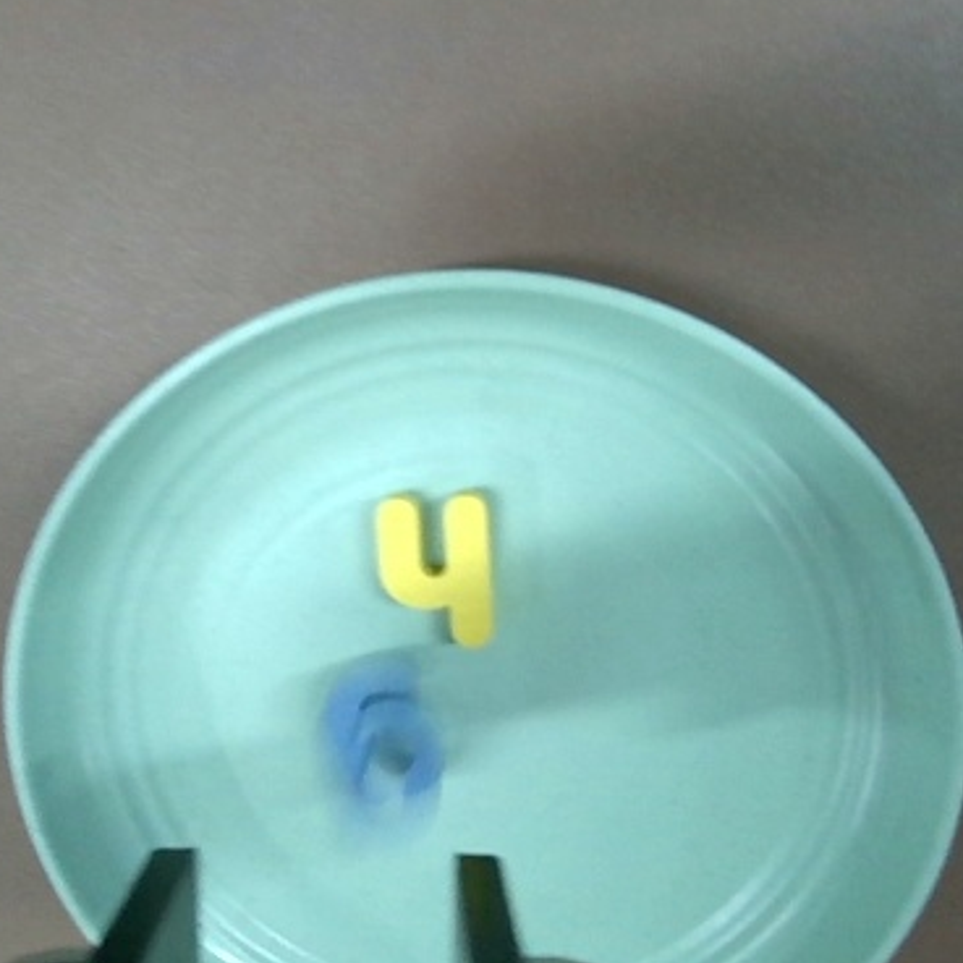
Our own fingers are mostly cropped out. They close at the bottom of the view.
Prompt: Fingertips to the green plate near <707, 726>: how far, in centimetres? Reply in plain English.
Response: The separation between the fingertips and the green plate near <707, 726> measures 10.7 centimetres.

